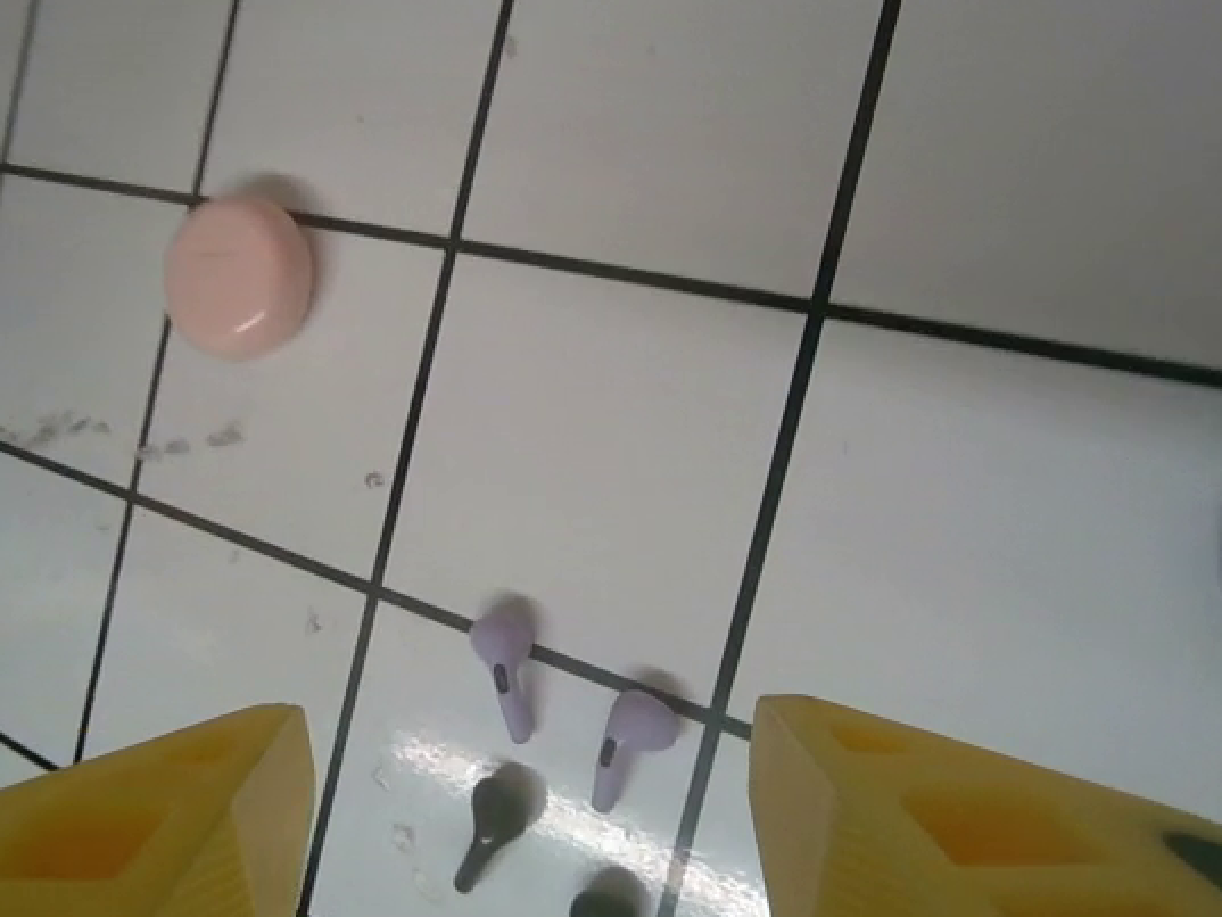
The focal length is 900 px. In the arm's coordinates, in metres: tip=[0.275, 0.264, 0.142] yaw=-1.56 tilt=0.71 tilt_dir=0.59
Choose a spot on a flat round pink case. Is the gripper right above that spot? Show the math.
Flat round pink case: pixel (242, 274)
Going straight down, the gripper lands at: (764, 613)
Gap right in the picture ≈ -0.139 m
Gap up in the picture ≈ 0.095 m
Picture right, in the arm's axes = (cos(yaw), sin(yaw)) = (cos(-1.56), sin(-1.56)) = (0.011, -1.000)
Picture up, in the arm's axes = (-sin(yaw), cos(yaw)) = (1.000, 0.011)
Move = gap right × picture right + gap up × picture up = -0.139 × (0.011, -1.000) + 0.095 × (1.000, 0.011) = (0.093, 0.140) m
Target = tip + move = (0.275, 0.264) + (0.093, 0.140) = (0.368, 0.404) m
Distance to move = √(0.093² + 0.140²) = 0.168 m
Lined up (within 0.02 m)? 0.168 ≥ 0.02, so no
